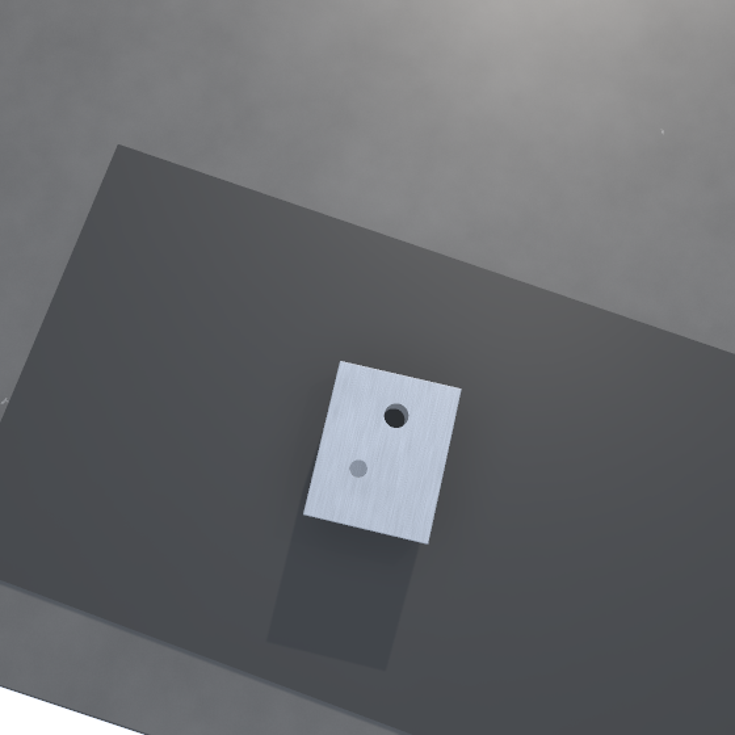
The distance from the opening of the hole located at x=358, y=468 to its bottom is 0.5 centimetres.
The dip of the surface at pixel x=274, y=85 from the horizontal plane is 0 deg.
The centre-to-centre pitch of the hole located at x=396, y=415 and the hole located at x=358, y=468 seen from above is 3.5 centimetres.
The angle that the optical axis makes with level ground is 83 deg.
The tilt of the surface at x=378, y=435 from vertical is 90 deg.
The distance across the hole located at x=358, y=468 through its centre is 1.0 centimetres.
